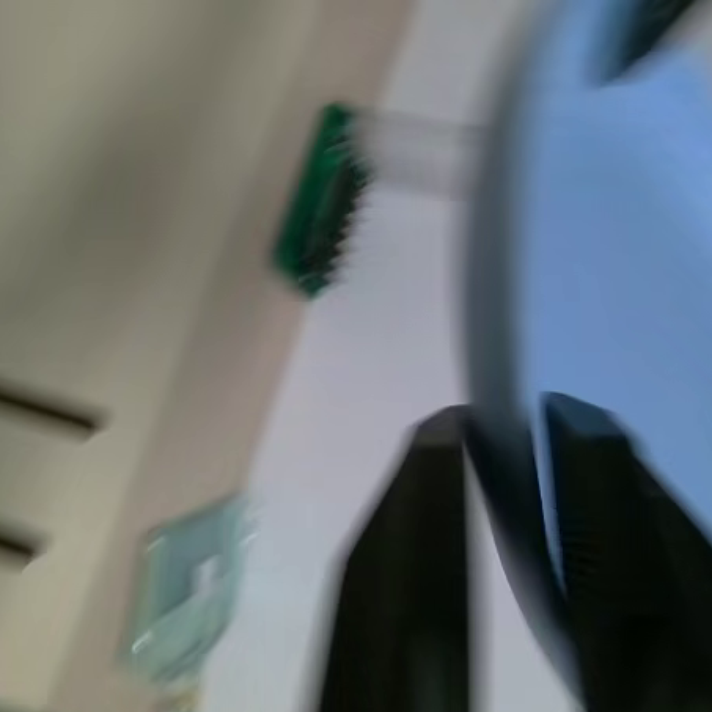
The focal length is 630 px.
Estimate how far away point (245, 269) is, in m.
0.47
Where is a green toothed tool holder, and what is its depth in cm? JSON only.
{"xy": [322, 219], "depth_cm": 53.0}
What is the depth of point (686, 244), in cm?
17.9
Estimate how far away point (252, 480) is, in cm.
58.6
